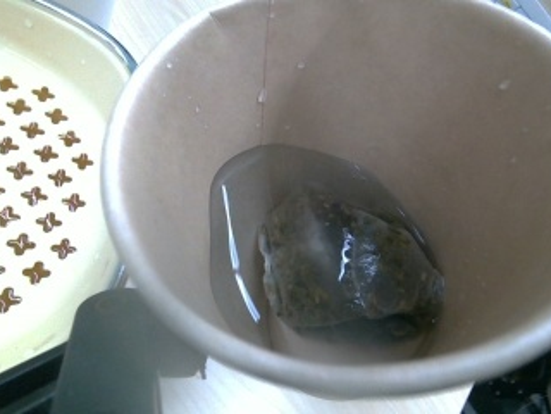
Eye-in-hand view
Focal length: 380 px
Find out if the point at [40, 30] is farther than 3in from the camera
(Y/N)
Y.

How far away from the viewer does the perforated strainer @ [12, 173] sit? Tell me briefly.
5.6in from the camera.

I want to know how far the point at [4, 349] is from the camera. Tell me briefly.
Estimated at 4.6in.

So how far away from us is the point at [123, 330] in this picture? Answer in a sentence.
It's about 2.6in away.

